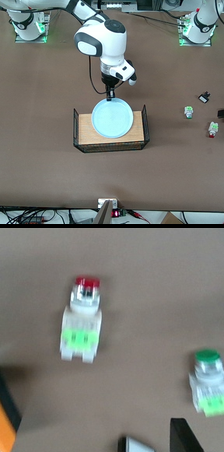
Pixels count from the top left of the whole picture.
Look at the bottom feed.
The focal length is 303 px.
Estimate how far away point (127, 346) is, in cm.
32.1
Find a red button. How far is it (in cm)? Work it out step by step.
Pixel: (83, 327)
Opposite edges: (77, 357), (87, 276)
Apparent span = √((87 − 77)² + (357 − 276)²) = 82 px
Physical span ≈ 8.0 cm
Distance from the camera = focal length × physical span / apparent span = 303 × 8.0 / 82 = 29.6 cm
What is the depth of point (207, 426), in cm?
35.4
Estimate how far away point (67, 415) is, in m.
0.34
